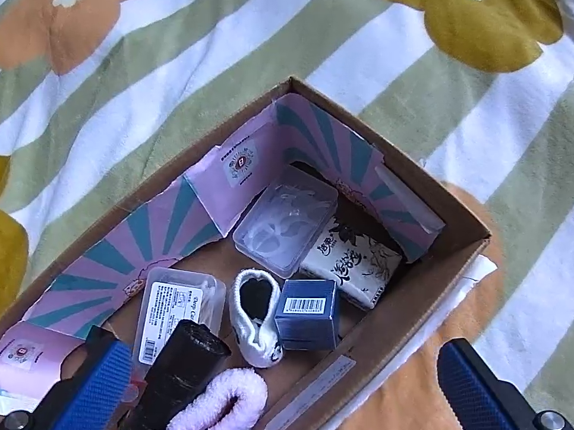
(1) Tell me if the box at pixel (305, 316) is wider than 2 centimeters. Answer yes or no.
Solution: yes
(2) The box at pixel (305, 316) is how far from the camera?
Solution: Approximately 23.3 centimeters.
